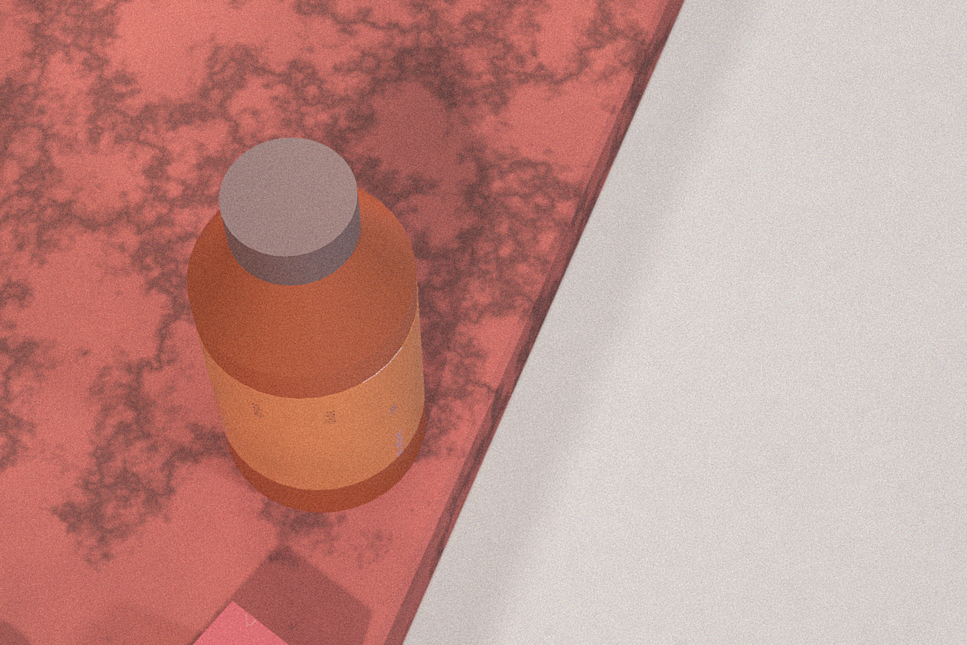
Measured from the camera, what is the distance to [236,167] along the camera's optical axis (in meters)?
0.466

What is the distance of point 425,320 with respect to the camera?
0.577 m

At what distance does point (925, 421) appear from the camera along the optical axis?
147.2 centimetres

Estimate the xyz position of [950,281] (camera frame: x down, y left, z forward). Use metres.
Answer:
(-0.029, -0.332, 1.523)

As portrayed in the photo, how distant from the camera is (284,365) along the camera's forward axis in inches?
18.90

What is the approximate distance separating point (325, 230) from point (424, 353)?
11.9 centimetres

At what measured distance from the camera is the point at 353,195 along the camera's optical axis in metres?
0.463

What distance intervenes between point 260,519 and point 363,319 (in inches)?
3.65

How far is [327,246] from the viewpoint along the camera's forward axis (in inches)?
18.03

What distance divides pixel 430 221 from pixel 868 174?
40.18 inches

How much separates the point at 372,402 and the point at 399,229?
0.042 m

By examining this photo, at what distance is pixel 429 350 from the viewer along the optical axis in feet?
1.881

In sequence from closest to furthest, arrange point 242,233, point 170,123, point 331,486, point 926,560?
point 242,233, point 331,486, point 170,123, point 926,560

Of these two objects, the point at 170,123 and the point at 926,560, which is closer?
the point at 170,123

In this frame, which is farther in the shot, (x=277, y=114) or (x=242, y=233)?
(x=277, y=114)

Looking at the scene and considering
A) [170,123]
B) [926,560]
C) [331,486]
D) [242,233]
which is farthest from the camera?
[926,560]

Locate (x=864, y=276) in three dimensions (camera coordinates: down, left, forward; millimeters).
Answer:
(-33, -272, 1525)

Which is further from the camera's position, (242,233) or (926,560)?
(926,560)

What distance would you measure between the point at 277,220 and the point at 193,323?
0.407 ft

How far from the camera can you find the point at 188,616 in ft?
1.767

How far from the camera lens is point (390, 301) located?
0.484m

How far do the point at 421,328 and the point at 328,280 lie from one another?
0.108 meters

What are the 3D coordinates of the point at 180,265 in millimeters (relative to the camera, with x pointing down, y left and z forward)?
(-16, 83, 586)
